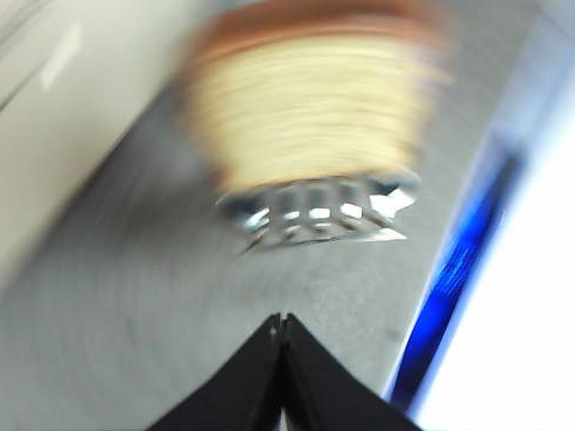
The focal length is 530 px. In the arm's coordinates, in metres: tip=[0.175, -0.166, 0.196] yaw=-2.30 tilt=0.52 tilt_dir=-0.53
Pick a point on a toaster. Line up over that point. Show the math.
Toaster: at (6, 142)
Going straight down, the gripper lands at: (319, 315)
Gap right in the image ≈ -0.127 m
Gap up in the image ≈ 0.077 m
Image right, in the arm's axes = (cos(yaw), sin(yaw)) = (cos(-2.30), sin(-2.30)) = (-0.666, -0.746)
Image up, in the arm's axes = (-sin(yaw), cos(yaw)) = (0.746, -0.666)
Move = gap right * image right + gap up * image up = -0.127 * (-0.666, -0.746) + 0.077 * (0.746, -0.666) = (0.142, 0.043) m
Target = tip + move = (0.175, -0.166) + (0.142, 0.043) = (0.317, -0.123) m
Distance to move = sqrt(0.142^2 + 0.043^2) = 0.148 m
Lined up before the move (within 0.02 m)? 0.148 >= 0.02, so no
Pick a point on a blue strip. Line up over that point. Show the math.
Blue strip: at (460, 271)
Going straight down, the gripper lands at: (319, 315)
Gap right in the image ≈ 0.085 m
Gap up in the image ≈ 0.025 m
Image right, in the arm's axes = (cos(yaw), sin(yaw)) = (cos(-2.30), sin(-2.30)) = (-0.666, -0.746)
Image up, in the arm's axes = (-sin(yaw), cos(yaw)) = (0.746, -0.666)
Move = gap right * image right + gap up * image up = 0.085 * (-0.666, -0.746) + 0.025 * (0.746, -0.666) = (-0.038, -0.080) m
Target = tip + move = (0.175, -0.166) + (-0.038, -0.080) = (0.137, -0.246) m
Distance to move = sqrt((-0.038)^2 + (-0.080)^2) = 0.089 m
Lined up before the move (within 0.02 m)? 0.089 >= 0.02, so no
